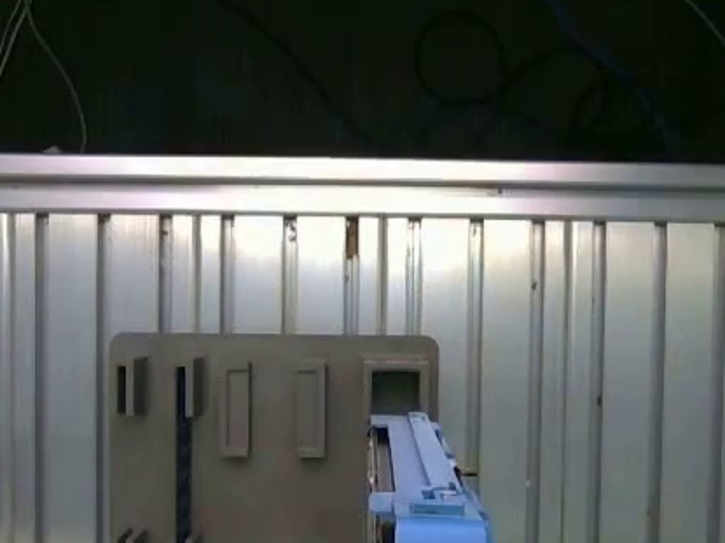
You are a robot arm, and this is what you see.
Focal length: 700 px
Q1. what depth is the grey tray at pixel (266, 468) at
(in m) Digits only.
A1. 0.433

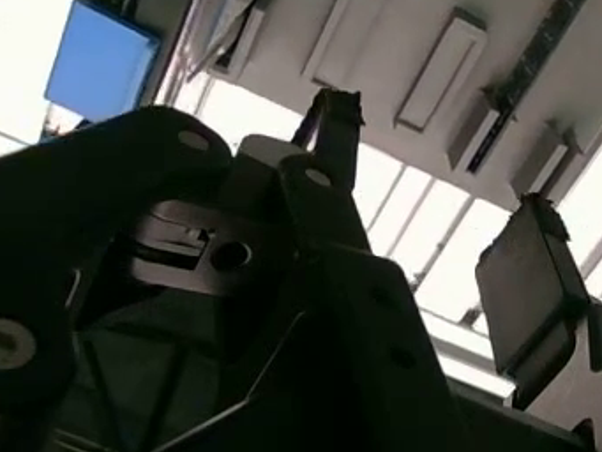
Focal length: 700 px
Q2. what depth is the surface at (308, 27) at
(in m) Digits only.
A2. 0.309

